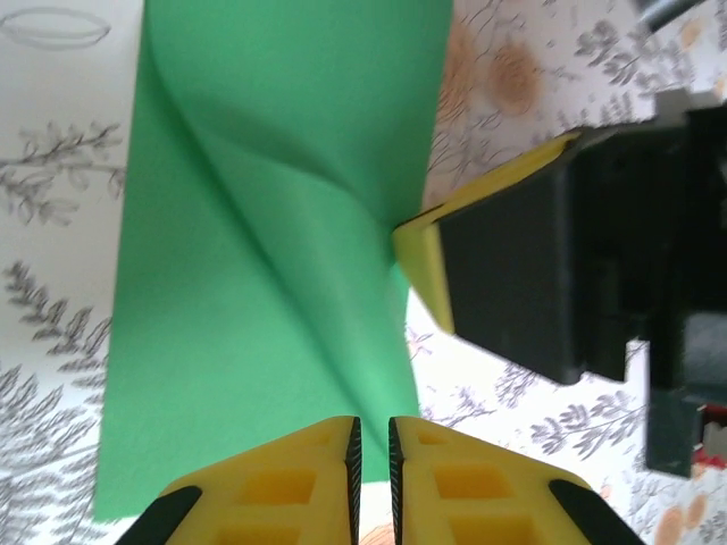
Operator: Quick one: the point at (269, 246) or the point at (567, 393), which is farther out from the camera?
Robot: point at (567, 393)
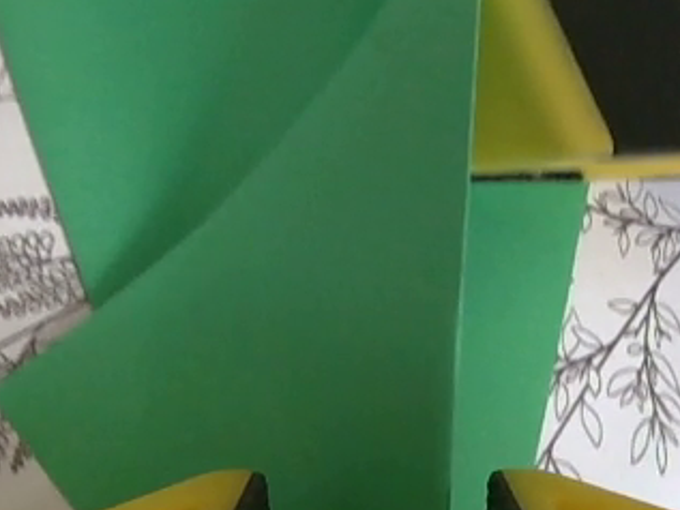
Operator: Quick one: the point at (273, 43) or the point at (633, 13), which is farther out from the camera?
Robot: point at (273, 43)
